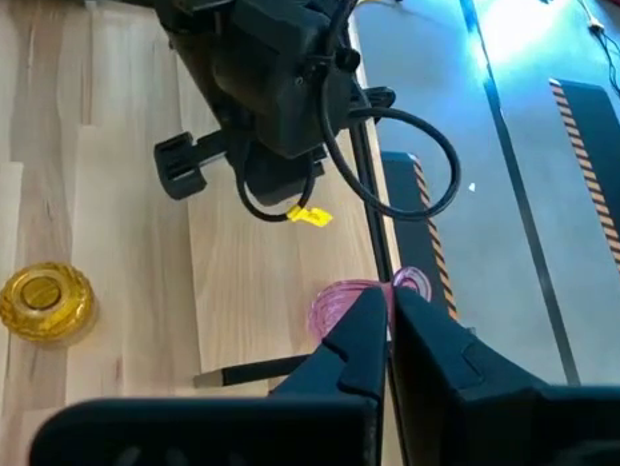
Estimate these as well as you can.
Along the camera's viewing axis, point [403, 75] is 1.90 m out.
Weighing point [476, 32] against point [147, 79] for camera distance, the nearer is point [147, 79].
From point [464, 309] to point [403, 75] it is 1.05 m.
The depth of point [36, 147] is 0.45 m.
